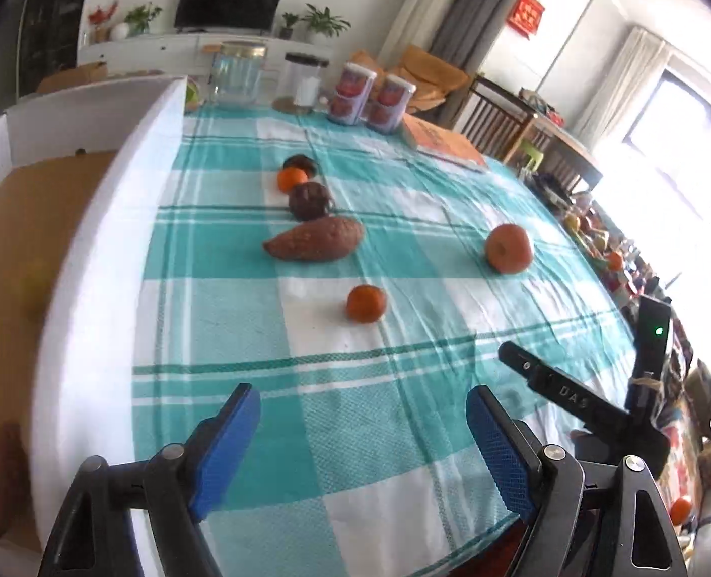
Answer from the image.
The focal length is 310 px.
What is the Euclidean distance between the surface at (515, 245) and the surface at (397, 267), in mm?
Just about 168 millimeters.
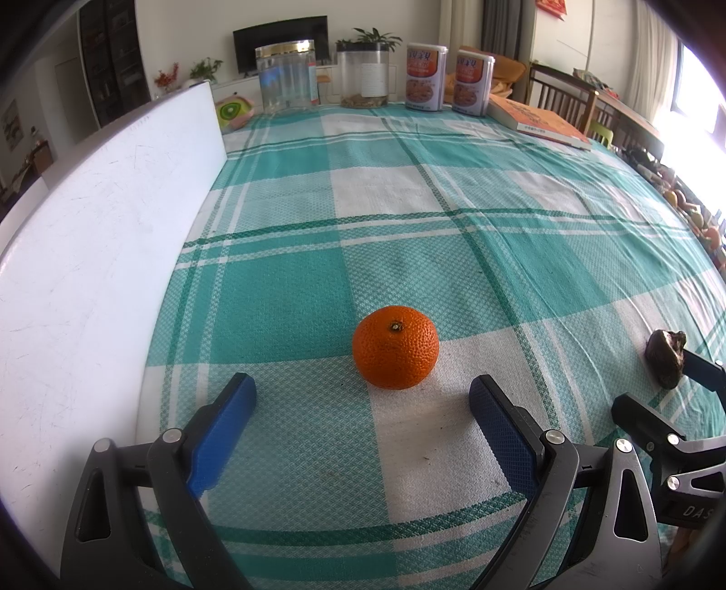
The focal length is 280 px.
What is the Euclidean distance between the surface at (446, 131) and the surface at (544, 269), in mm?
Just about 250 millimeters.
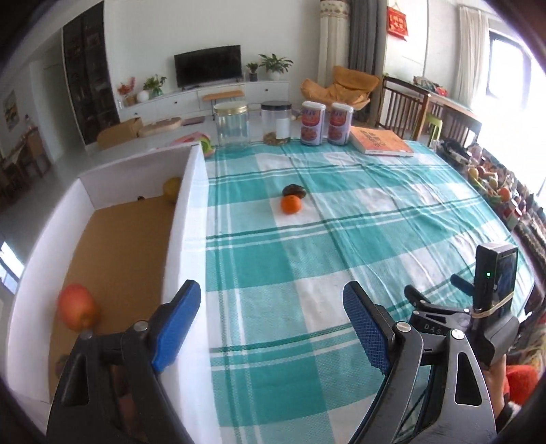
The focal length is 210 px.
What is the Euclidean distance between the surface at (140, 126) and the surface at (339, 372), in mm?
Just about 3042 millimeters.
